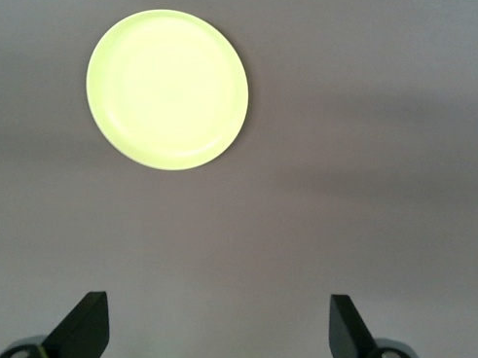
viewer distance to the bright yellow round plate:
17 inches
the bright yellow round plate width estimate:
7 inches
